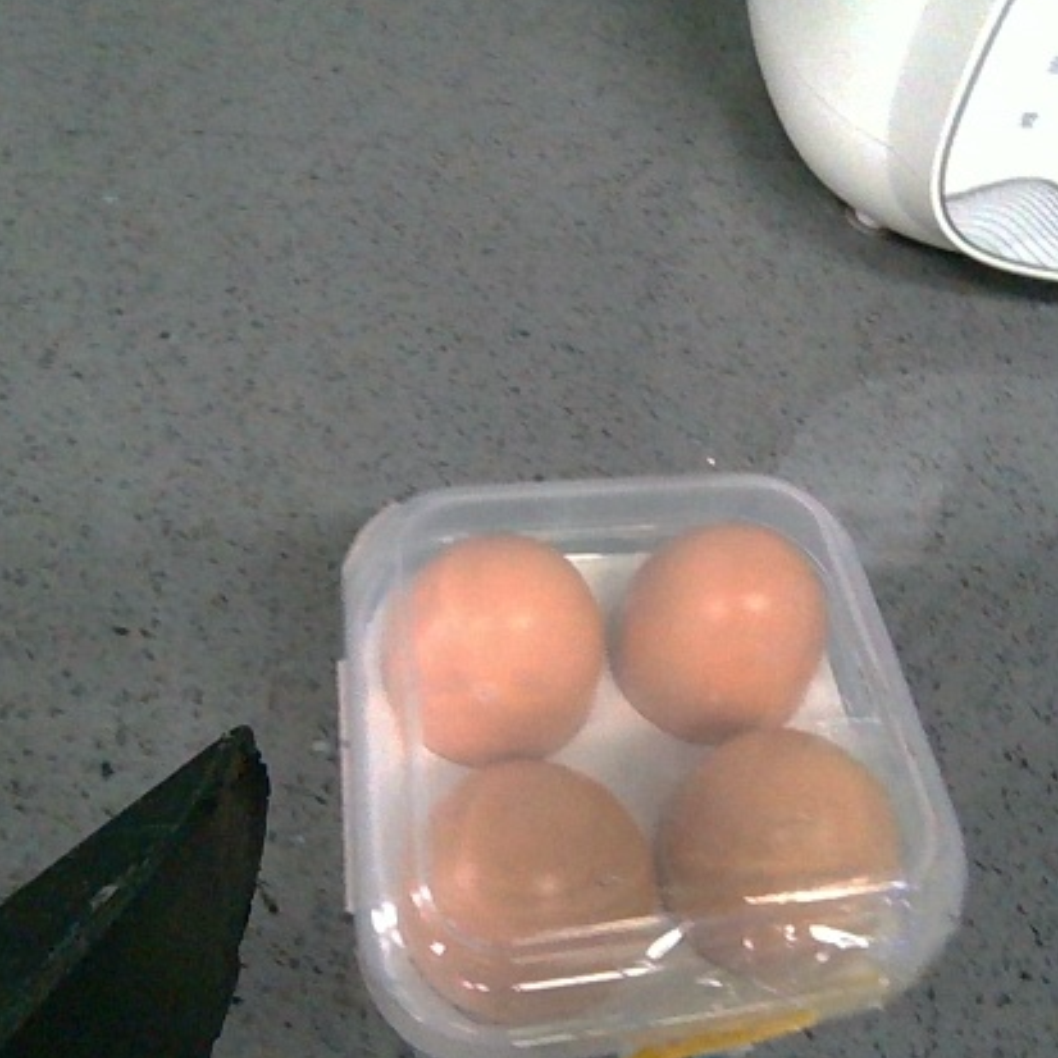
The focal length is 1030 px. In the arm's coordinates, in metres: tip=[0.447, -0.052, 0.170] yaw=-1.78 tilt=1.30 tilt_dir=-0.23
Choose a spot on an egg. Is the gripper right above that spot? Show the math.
Egg: at (493, 659)
Where the gripper would land: (590, 1031)
Error right in the picture ≈ -0.019 m
Error up in the picture ≈ 0.051 m
Picture right, in the arm's axes = (cos(yaw), sin(yaw)) = (cos(-1.78), sin(-1.78)) = (-0.208, -0.978)
Picture up, in the arm's axes = (-sin(yaw), cos(yaw)) = (0.978, -0.208)
Move = error right × picture right + error up × picture up = -0.019 × (-0.208, -0.978) + 0.051 × (0.978, -0.208) = (0.054, 0.008) m
Goal = tip + move = (0.447, -0.052) + (0.054, 0.008) = (0.501, -0.044) m
Length of the move = √(0.054² + 0.008²) = 0.055 m
Lined up (within 0.02 m)? 0.055 ≥ 0.02, so no
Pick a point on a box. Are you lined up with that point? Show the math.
Box: at (498, 997)
Where the gripper would land: (590, 1031)
Error right in the picture ≈ -0.014 m
Error up in the picture ≈ 0.004 m
Picture right, in the arm's axes = (cos(yaw), sin(yaw)) = (cos(-1.78), sin(-1.78)) = (-0.208, -0.978)
Picture up, in the arm's axes = (-sin(yaw), cos(yaw)) = (0.978, -0.208)
Move = error right × picture right + error up × picture up = -0.014 × (-0.208, -0.978) + 0.004 × (0.978, -0.208) = (0.007, 0.013) m
Goal = tip + move = (0.447, -0.052) + (0.007, 0.013) = (0.454, -0.039) m
Length of the move = √(0.007² + 0.013²) = 0.015 m
Lined up (within 0.02 m)? 0.015 < 0.02, so yes
